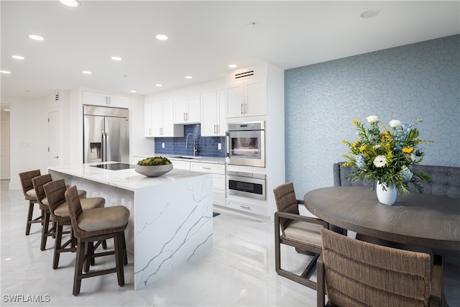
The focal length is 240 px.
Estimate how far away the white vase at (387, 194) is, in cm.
180.2
